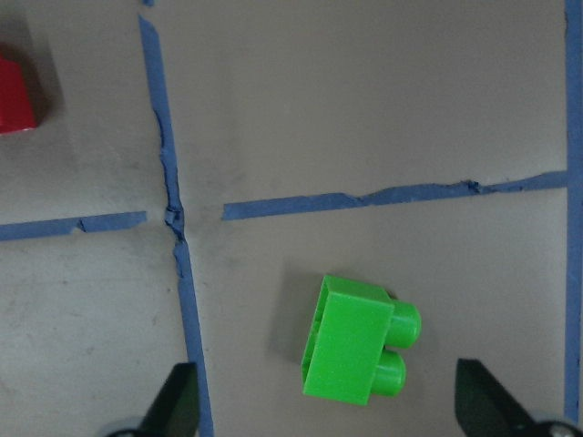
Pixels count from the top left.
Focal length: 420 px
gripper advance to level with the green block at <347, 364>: 73 millimeters
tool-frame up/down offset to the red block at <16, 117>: 104 millimeters up
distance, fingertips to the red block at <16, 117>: 208 millimeters
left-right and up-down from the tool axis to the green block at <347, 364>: 18 millimeters to the right, 32 millimeters down
